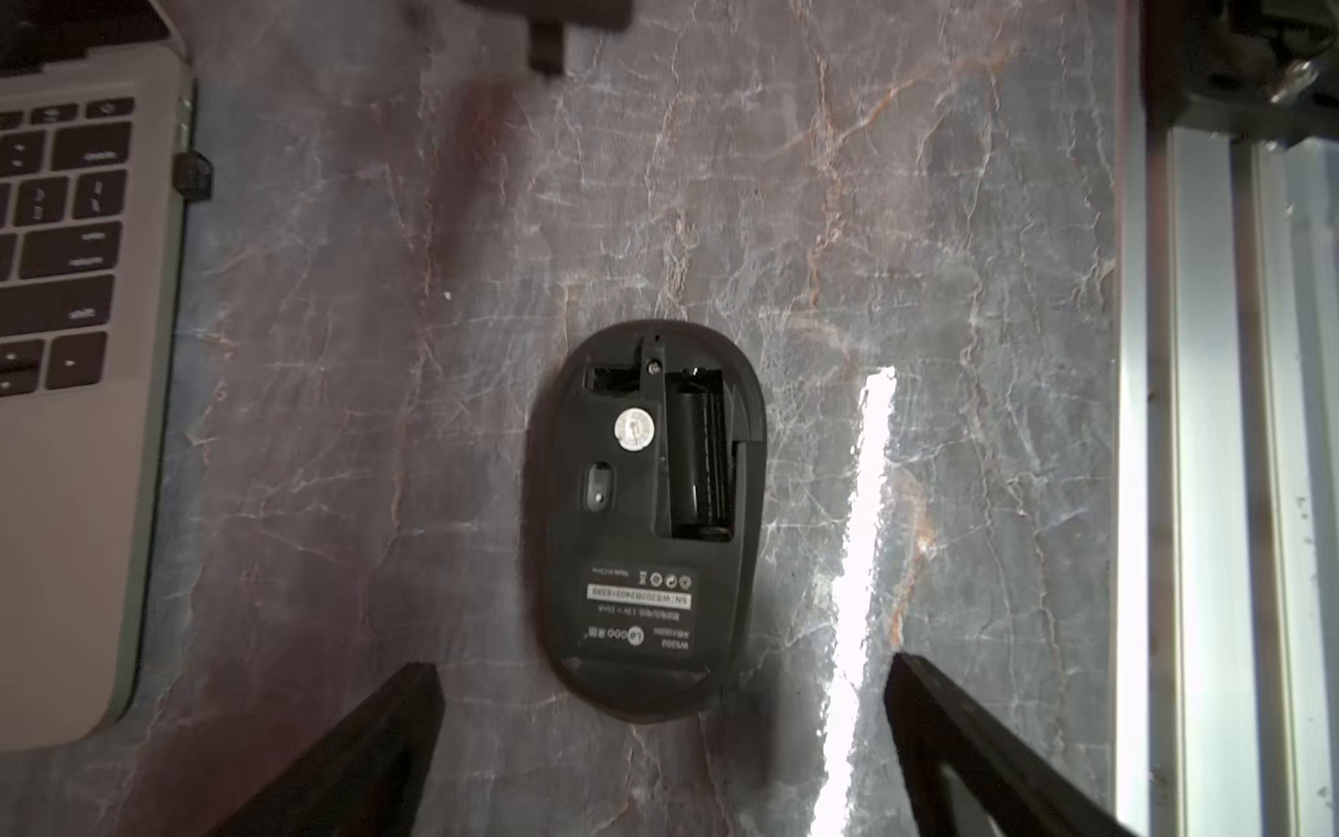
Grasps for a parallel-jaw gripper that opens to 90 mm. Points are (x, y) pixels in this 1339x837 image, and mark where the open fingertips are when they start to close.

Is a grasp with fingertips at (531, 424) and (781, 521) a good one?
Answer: Yes

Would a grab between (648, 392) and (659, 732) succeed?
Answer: No

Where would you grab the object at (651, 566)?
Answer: [[516, 511], [789, 516]]

